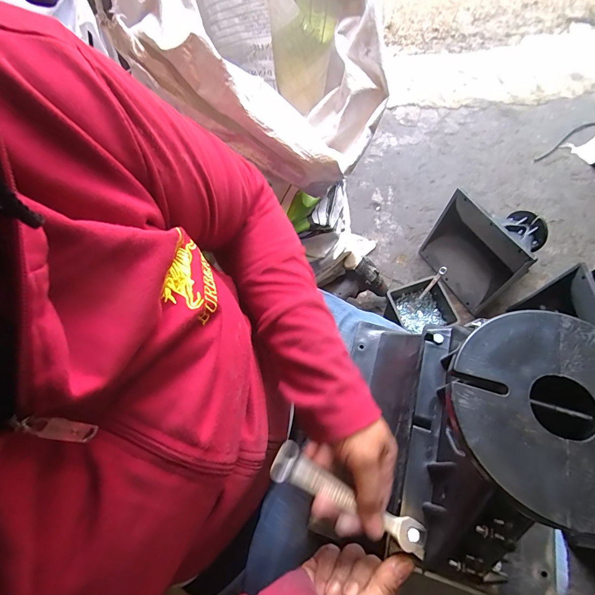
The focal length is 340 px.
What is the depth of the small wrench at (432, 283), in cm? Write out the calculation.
Edges: (445, 266), (422, 297)
Physical size across the line of sight ≈ 9.4 cm
Size in pixels = √((445 - 422)² + (297 - 266)²) = 39 px
Depth = focal length · physical size / size in pixels = 340 · 9.4 / 39 = 81.9 cm
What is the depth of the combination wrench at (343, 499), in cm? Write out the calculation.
Edges: (275, 457), (426, 538)
Physical size across the line of sight ≈ 14.4 cm
Size in pixels = √((426 - 275)² + (538 - 457)²) = 171 px
Depth = focal length · physical size / size in pixels = 340 · 14.4 / 171 = 28.6 cm
